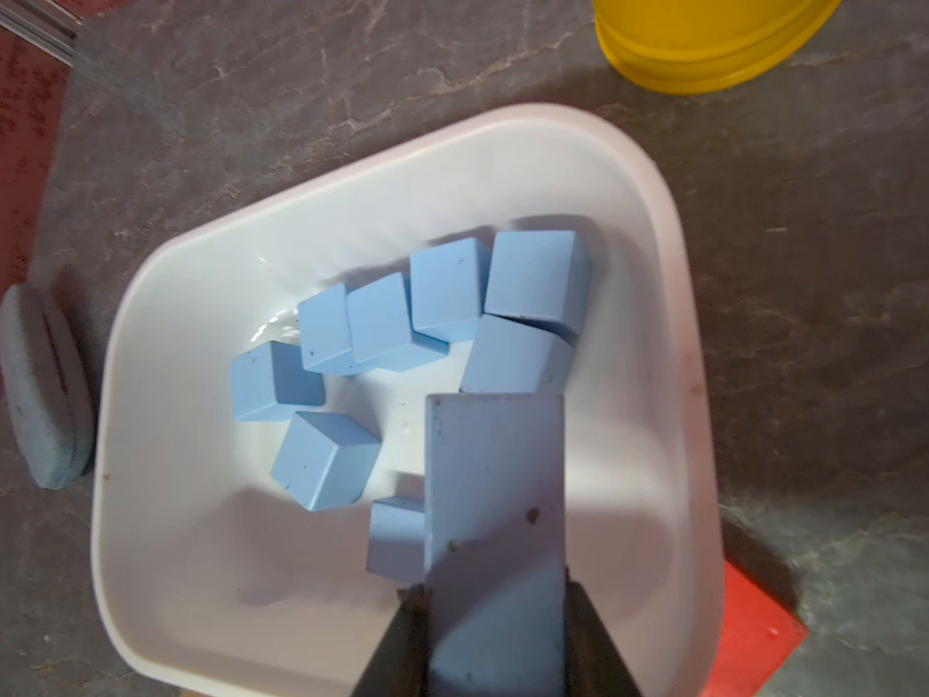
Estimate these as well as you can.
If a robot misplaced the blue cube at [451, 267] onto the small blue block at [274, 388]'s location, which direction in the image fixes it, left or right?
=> Right.
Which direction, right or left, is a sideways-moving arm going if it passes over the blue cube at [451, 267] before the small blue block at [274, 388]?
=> Left.
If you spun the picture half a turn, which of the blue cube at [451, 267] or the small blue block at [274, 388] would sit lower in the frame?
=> The blue cube.
